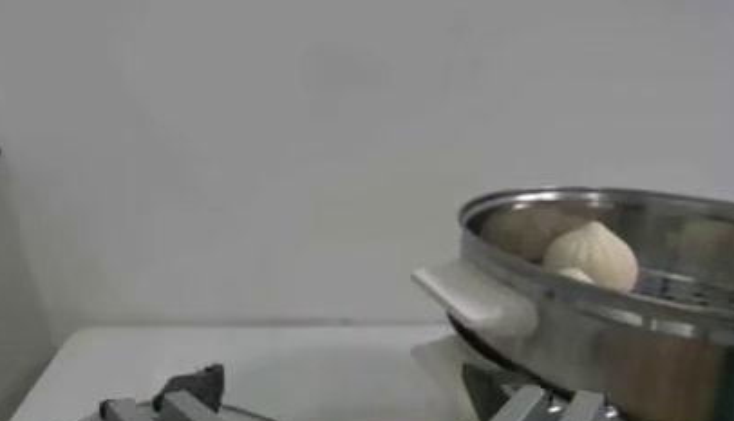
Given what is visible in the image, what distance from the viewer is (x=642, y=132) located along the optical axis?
2.466 feet

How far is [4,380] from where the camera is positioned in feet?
2.363

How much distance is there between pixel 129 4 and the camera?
2.064 feet

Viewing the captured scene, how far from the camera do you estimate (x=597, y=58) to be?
2.358 feet

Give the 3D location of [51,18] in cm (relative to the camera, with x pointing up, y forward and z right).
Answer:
(20.8, 62.2, -34.3)

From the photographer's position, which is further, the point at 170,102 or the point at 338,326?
the point at 338,326

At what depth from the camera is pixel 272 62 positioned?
66.7 centimetres

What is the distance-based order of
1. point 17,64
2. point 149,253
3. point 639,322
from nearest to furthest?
point 639,322 → point 17,64 → point 149,253

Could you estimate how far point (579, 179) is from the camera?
75.7 cm

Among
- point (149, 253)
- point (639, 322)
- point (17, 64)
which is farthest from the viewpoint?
point (149, 253)

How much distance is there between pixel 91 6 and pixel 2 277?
0.343 metres

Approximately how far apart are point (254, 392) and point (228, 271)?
0.598 feet

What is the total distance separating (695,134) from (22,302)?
85.5 centimetres

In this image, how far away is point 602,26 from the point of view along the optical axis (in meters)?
0.709

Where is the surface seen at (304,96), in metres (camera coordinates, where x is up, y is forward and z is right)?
(0.130, 0.682, -0.073)

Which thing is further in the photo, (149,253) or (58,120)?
(149,253)

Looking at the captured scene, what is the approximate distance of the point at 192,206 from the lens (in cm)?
69.8

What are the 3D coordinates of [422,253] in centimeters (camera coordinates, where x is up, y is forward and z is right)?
(-5.5, 75.4, 6.7)

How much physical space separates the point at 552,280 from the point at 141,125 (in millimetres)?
504

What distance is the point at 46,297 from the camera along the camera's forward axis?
0.701 metres

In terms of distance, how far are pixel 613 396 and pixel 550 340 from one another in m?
0.043

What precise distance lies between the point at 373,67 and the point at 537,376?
430 millimetres

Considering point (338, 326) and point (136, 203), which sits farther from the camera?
point (338, 326)
